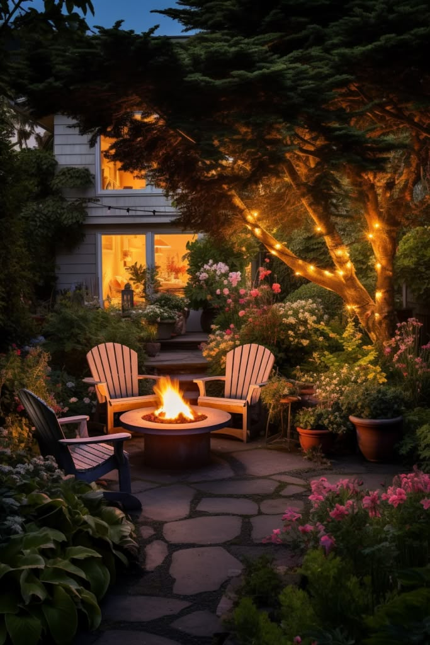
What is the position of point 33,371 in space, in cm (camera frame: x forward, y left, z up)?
(589, 169, -45)

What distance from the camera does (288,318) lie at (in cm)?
783

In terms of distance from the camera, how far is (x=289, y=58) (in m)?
5.20

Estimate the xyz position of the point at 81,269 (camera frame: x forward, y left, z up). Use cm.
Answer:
(1324, 280, 111)

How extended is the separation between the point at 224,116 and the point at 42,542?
3745mm

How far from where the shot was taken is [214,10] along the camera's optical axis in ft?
18.7

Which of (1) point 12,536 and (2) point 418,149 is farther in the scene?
(2) point 418,149

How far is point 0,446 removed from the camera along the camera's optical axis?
4.64m

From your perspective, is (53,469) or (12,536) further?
(53,469)

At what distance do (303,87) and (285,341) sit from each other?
11.7 feet

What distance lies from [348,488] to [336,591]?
3.96 ft

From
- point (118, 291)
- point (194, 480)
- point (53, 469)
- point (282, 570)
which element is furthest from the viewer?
point (118, 291)

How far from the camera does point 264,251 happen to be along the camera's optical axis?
13516 millimetres

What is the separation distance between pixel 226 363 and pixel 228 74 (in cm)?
333

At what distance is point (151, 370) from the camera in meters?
8.95

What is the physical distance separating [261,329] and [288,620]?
5.88 m

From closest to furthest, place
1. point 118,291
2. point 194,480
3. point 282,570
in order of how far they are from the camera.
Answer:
point 282,570, point 194,480, point 118,291

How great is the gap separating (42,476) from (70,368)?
4.26m

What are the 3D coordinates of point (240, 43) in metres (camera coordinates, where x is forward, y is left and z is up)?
(5.00, -0.20, 2.20)

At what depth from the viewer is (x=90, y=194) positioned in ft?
42.6

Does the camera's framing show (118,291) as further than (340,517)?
Yes

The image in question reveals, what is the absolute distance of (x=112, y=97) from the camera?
566cm

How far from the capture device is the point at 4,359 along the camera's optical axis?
5.95 m
